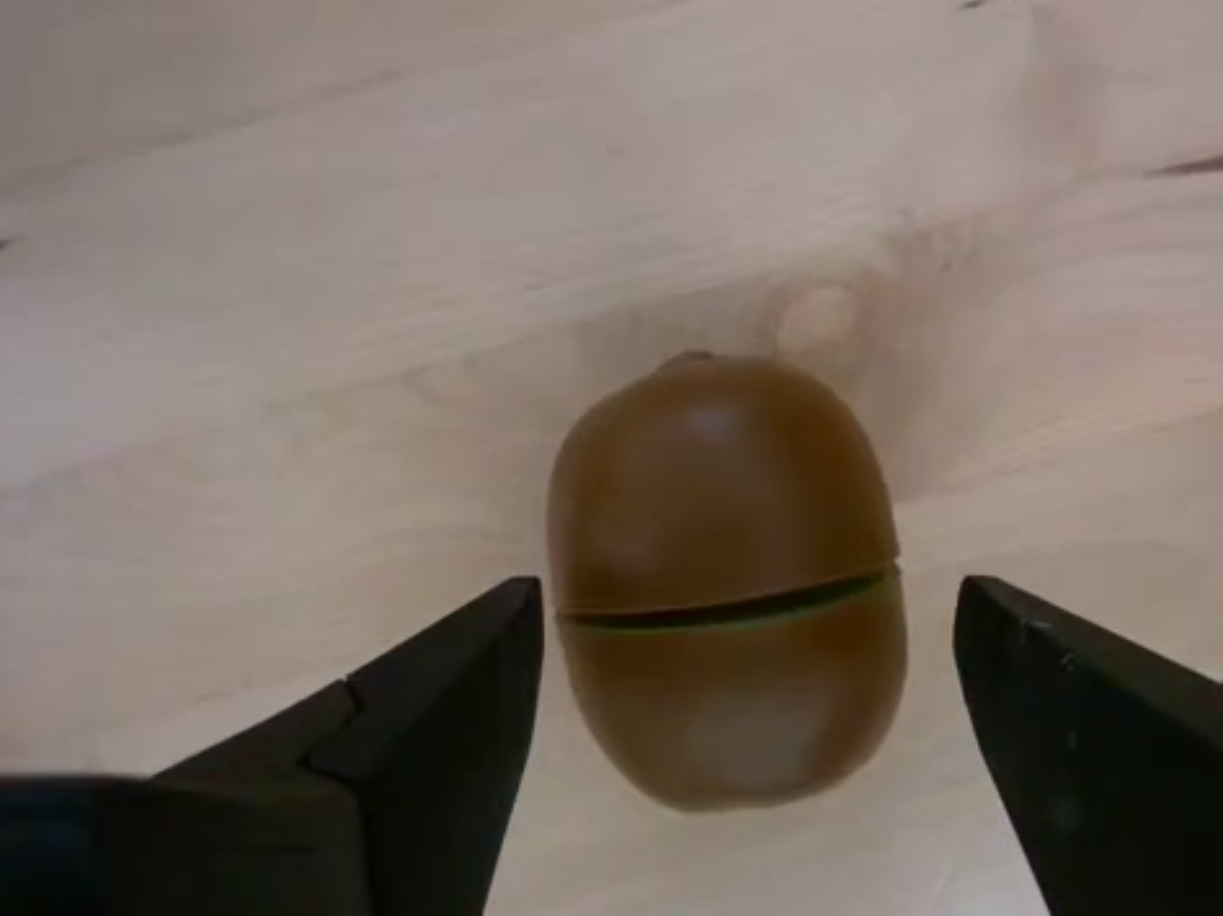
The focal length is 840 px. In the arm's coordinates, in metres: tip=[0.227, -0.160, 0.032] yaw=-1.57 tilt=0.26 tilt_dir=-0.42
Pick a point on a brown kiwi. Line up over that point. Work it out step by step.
Brown kiwi: pixel (723, 504)
Going straight down, the gripper lands at: (733, 606)
Offset right in the picture ≈ -0.001 m
Offset up in the picture ≈ 0.014 m
Picture right, in the arm's axes = (cos(yaw), sin(yaw)) = (cos(-1.57), sin(-1.57)) = (0.001, -1.000)
Picture up, in the arm's axes = (-sin(yaw), cos(yaw)) = (1.000, 0.001)
Move = offset right * picture right + offset up * picture up = -0.001 * (0.001, -1.000) + 0.014 * (1.000, 0.001) = (0.014, 0.001) m
Target = tip + move = (0.227, -0.160) + (0.014, 0.001) = (0.241, -0.159) m
Distance to move = sqrt(0.014^2 + 0.001^2) = 0.014 m
Lined up already (within 0.02 m)? 0.014 < 0.02, so yes
